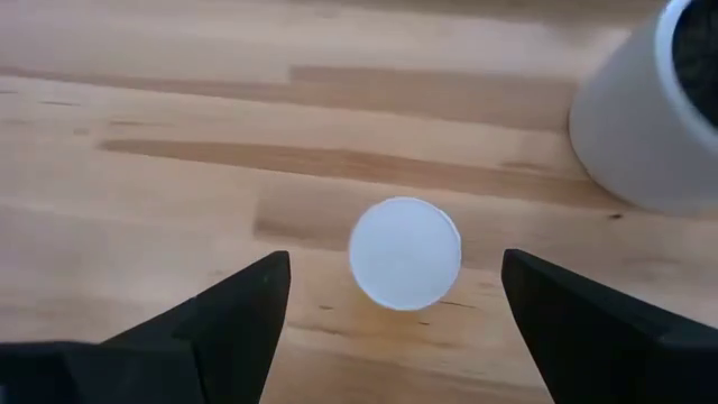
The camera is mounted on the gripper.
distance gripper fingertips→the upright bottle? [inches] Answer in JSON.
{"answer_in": 1.3}
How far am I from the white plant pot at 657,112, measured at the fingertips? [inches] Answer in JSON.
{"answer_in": 5.1}
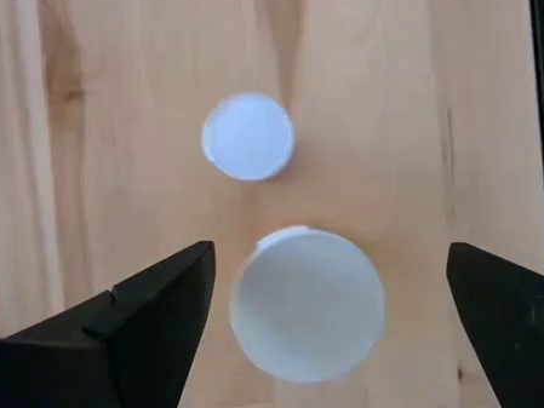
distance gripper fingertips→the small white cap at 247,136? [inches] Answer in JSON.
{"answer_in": 1.9}
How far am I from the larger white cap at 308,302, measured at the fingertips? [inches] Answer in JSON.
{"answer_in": 0.9}
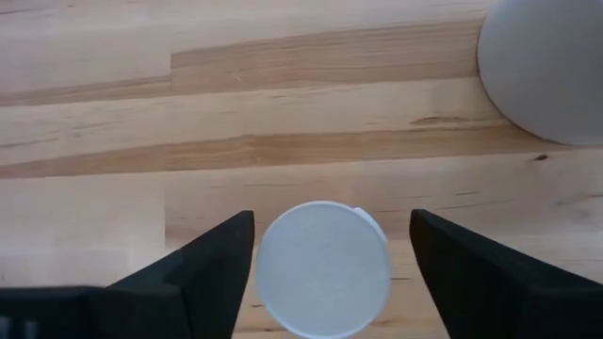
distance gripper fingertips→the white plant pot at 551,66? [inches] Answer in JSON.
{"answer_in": 6.6}
